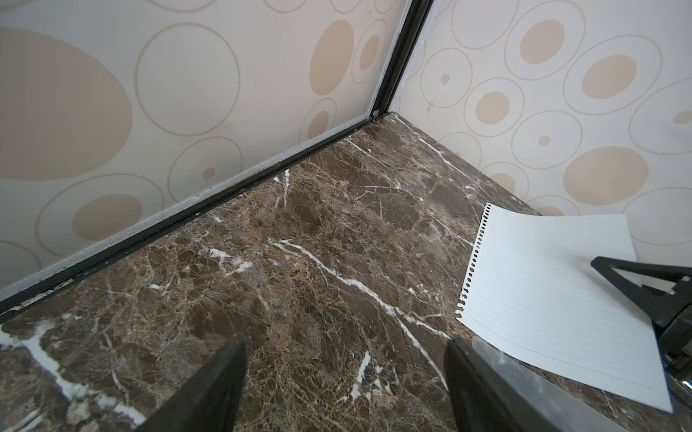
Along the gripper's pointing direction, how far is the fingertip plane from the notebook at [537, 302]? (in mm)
Roughly 181 millimetres ahead of the tips.

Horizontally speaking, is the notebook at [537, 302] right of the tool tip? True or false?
True

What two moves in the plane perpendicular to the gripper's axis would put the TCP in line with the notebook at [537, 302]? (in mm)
Shift 264 millimetres to the right and 158 millimetres down.

